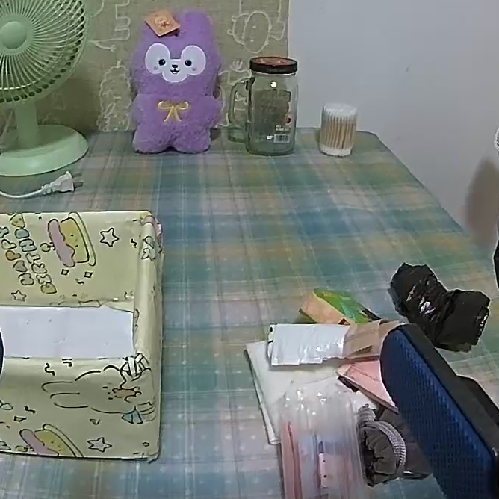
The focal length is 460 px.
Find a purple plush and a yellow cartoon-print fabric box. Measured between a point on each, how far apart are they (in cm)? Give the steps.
Purple plush: at (174, 70), depth ≈ 67.5 cm
Yellow cartoon-print fabric box: at (49, 407), depth ≈ 22.4 cm
Difference across the image ≈ 30.3 cm
Depth difference = 67.5 - 22.4 = 45.1 cm
Straight-line distance = sqrt(difference across the image^2 + depth difference^2) = sqrt(30.3^2 + 45.1^2) = 54.3 cm
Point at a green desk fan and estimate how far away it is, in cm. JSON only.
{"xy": [7, 23], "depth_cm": 51.1}
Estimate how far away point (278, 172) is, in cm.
63.8
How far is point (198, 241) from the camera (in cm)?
48.8
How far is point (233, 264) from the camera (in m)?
0.450
